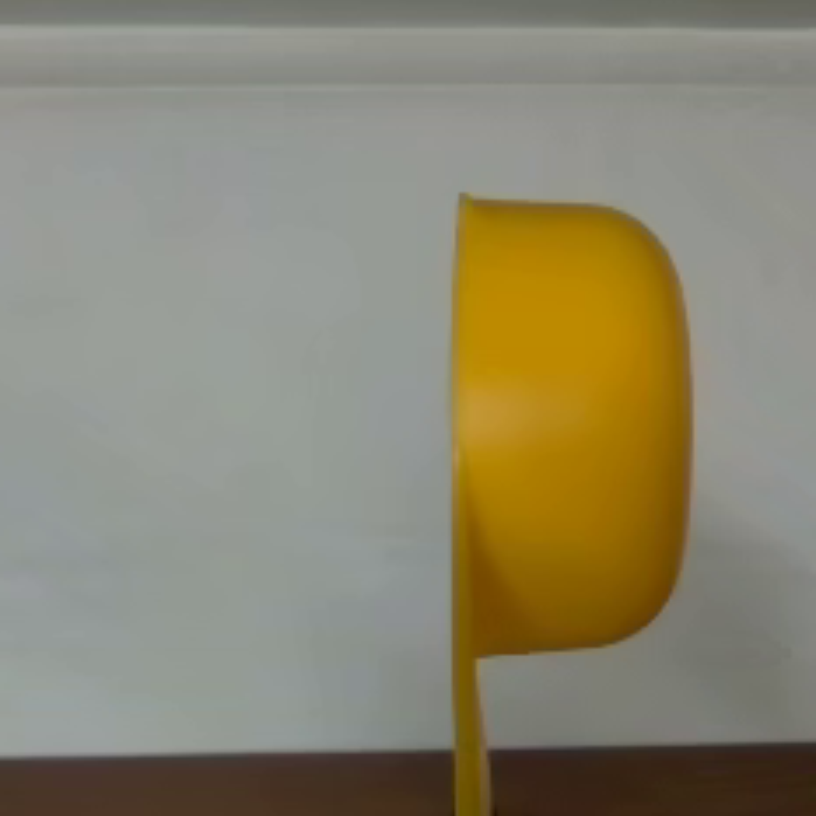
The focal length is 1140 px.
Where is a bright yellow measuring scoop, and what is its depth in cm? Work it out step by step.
Location: (569, 358)
Opposite edges: (453, 556), (677, 556)
Span in pixels = 677 − 453 = 224 px
Actual span ≈ 2.2 cm
Depth = focal length × actual span ÷ span in pixels = 1140 × 2.2 ÷ 224 = 11.2 cm
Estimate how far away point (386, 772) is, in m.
0.60
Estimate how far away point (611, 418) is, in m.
0.11
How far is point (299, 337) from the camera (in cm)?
43.4
